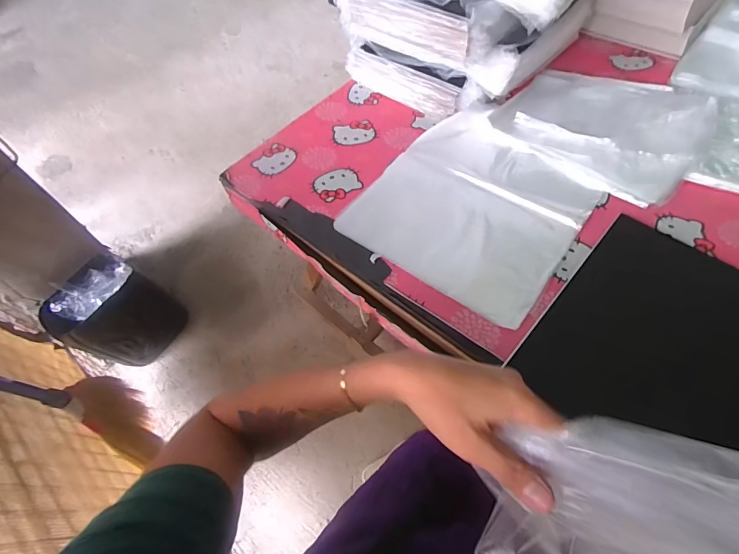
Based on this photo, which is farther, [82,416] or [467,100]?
[82,416]

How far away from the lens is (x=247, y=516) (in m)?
1.23

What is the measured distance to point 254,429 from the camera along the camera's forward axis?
0.38m

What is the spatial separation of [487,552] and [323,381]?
168mm

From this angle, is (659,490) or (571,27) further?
(571,27)

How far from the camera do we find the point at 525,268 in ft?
1.92

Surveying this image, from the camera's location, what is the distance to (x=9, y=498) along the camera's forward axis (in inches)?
24.05

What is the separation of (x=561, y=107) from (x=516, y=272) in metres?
0.39

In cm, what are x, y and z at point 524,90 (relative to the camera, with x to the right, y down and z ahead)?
(31.1, -37.6, 79.9)

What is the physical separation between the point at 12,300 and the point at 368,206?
1.28 m

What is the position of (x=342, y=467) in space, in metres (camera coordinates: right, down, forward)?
(-0.088, 0.617, 1.284)

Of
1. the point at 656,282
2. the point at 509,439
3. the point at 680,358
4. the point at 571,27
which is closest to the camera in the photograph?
the point at 509,439

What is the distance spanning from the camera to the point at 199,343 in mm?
1523

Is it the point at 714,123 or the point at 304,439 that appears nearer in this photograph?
the point at 714,123

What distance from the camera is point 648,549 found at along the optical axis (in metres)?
0.23

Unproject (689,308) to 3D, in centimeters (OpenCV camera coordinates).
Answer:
(42.6, 4.2, 53.1)

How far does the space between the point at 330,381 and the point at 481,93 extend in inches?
24.77

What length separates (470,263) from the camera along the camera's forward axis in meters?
0.60

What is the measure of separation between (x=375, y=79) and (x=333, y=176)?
27.1 centimetres

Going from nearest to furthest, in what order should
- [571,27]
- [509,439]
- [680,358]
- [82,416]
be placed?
1. [509,439]
2. [680,358]
3. [571,27]
4. [82,416]

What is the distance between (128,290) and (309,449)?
2.608 feet

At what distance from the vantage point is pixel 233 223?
6.012 feet

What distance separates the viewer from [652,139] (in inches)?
26.63
